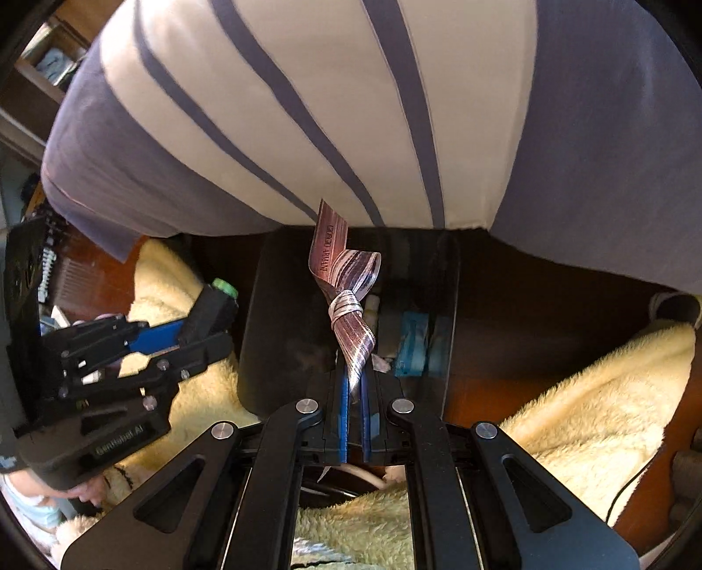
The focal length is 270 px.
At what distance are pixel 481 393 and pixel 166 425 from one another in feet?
1.282

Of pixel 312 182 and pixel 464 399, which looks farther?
pixel 464 399

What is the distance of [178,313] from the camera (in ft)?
1.055

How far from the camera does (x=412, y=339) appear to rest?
392 mm

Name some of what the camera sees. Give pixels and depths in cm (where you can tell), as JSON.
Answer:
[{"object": "knotted pink striped ribbon", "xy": [347, 290], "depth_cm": 12.5}, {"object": "black bin", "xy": [281, 316]}]

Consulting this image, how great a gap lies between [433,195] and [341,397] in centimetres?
13.4

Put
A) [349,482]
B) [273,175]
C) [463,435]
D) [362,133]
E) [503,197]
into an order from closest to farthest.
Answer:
1. [463,435]
2. [362,133]
3. [503,197]
4. [273,175]
5. [349,482]

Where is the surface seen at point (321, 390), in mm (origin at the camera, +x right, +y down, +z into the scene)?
(-10, 35, 88)

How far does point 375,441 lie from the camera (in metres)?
0.067

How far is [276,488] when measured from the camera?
1.82 inches

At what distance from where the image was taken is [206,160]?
0.475 ft

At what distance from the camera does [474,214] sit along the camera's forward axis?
6.89 inches

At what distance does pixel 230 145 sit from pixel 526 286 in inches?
16.11

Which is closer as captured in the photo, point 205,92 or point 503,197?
point 205,92

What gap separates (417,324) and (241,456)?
1.191 feet

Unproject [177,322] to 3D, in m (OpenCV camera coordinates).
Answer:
(-0.109, 0.022, 0.144)

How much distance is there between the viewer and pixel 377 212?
207mm

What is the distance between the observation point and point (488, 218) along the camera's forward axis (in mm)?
175
